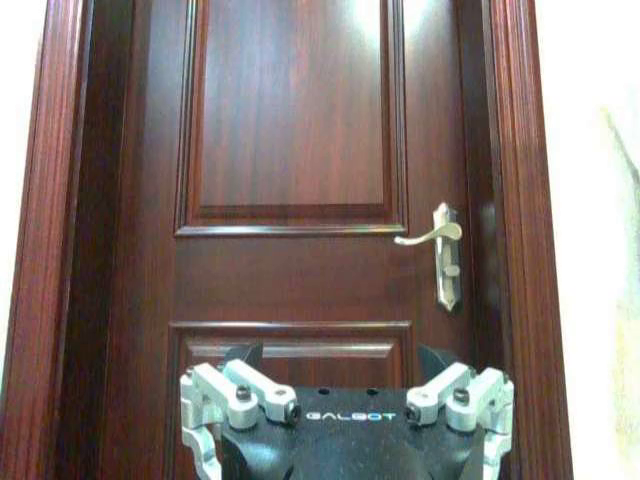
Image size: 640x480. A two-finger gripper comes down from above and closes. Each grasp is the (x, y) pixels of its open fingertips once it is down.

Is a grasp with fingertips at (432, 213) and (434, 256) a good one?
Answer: Yes

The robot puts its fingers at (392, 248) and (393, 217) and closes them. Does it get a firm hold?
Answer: No

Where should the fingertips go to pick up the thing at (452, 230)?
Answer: [[423, 228], [425, 251]]

